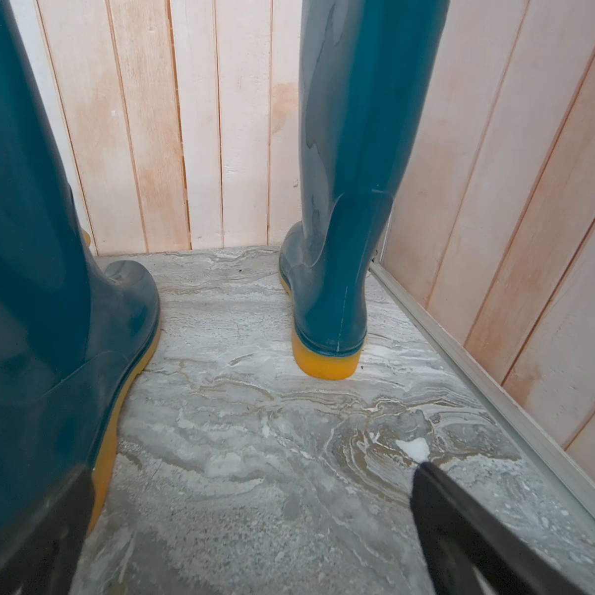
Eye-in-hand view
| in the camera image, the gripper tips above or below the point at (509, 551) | above |
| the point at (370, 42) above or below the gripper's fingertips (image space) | above |
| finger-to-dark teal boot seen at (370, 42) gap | 18cm |
